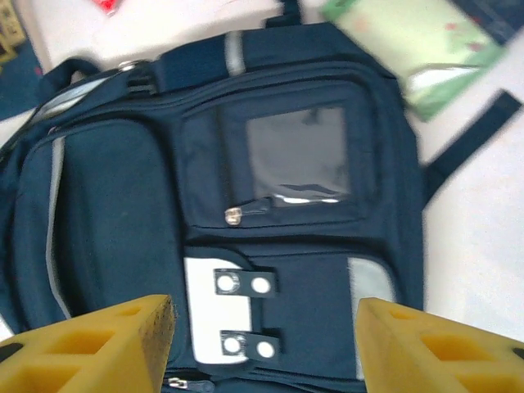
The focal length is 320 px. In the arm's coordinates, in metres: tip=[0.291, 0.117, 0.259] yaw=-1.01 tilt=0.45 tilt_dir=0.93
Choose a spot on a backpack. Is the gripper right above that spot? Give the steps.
Backpack: at (237, 175)
Going straight down, the gripper lands at: (300, 228)
Error right in the picture: about -0.054 m
Error up in the picture: about 0.043 m
Picture right, in the arm's axes = (cos(yaw), sin(yaw)) = (cos(-1.01), sin(-1.01)) = (0.532, -0.847)
Picture up, in the arm's axes = (-sin(yaw), cos(yaw)) = (0.847, 0.532)
Move = error right * picture right + error up * picture up = -0.054 * (0.532, -0.847) + 0.043 * (0.847, 0.532) = (0.008, 0.069) m
Target = tip + move = (0.291, 0.117) + (0.008, 0.069) = (0.299, 0.186) m
Length of the move = sqrt(0.008^2 + 0.069^2) = 0.069 m
Lined up (within 0.02 m)? 0.069 >= 0.02, so no
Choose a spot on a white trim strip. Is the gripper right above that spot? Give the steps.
White trim strip: at (233, 52)
Going straight down, the gripper lands at: (300, 228)
Error right in the picture: about -0.060 m
Error up in the picture: about 0.151 m
Picture right, in the arm's axes = (cos(yaw), sin(yaw)) = (cos(-1.01), sin(-1.01)) = (0.532, -0.847)
Picture up, in the arm's axes = (-sin(yaw), cos(yaw)) = (0.847, 0.532)
Move = error right * picture right + error up * picture up = -0.060 * (0.532, -0.847) + 0.151 * (0.847, 0.532) = (0.096, 0.131) m
Target = tip + move = (0.291, 0.117) + (0.096, 0.131) = (0.387, 0.248) m
Length of the move = sqrt(0.096^2 + 0.131^2) = 0.162 m
Lined up (within 0.02 m)? 0.162 >= 0.02, so no
